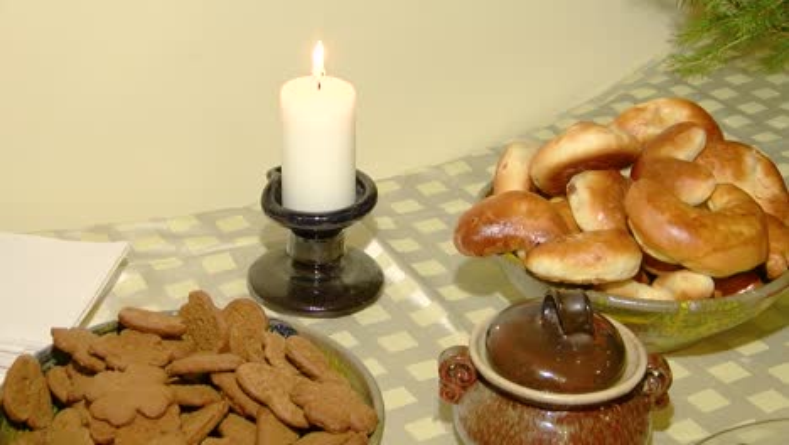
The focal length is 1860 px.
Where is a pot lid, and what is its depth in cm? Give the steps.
Pixel: (555, 344)
Edge pixels: (486, 336), (624, 354)
Size in the image = sqrt((624 - 486)^2 + (354 - 336)^2) = 139 px
True size ≈ 9.0 cm
Distance = focal length * true size / size in the image = 1860 * 9.0 / 139 = 120.4 cm
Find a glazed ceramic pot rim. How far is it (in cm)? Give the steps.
Pixel: (562, 398)
Edge pixels: (474, 364), (643, 375)
Size in the image = sqrt((643 - 474)^2 + (375 - 364)^2) = 169 px
True size ≈ 11.0 cm
Distance = focal length * true size / size in the image = 1860 * 11.0 / 169 = 121.1 cm
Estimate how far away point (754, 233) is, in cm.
134.1
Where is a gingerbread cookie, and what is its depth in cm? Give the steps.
Pixel: (128, 395)
Edge pixels: (88, 400), (169, 388)
Size in the image = sqrt((169 - 88)^2 + (400 - 388)^2) = 82 px
True size ≈ 5.5 cm
Distance = focal length * true size / size in the image = 1860 * 5.5 / 82 = 124.8 cm
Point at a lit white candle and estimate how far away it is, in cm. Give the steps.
Pixel: (317, 140)
Edge pixels: (317, 42), (317, 211)
Size in the image = 211 - 42 = 169 px
True size ≈ 13.4 cm
Distance = focal length * true size / size in the image = 1860 * 13.4 / 169 = 147.5 cm
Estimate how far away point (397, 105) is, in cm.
194.5
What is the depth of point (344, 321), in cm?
149.2
